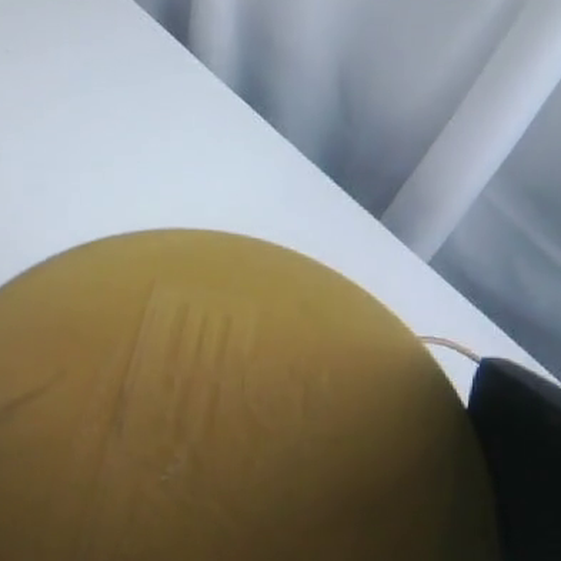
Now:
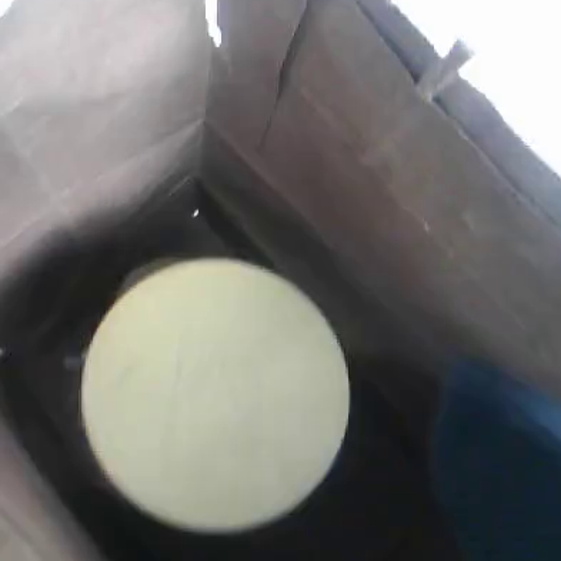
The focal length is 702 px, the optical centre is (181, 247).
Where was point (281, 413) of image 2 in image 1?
out of view
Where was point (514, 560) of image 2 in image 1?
on the gripper
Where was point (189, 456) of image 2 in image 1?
out of view
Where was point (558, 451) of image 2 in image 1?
on the gripper
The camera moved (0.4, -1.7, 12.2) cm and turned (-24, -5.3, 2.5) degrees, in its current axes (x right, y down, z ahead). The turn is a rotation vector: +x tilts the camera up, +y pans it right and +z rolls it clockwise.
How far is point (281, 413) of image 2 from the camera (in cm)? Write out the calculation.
Same point in image 1: out of view, so can't triangulate
Estimated depth ≈ 24.2 cm
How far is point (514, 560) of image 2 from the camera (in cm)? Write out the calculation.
Same point in image 1: it moves with the camera, so can't triangulate
Estimated depth ≈ 7.0 cm
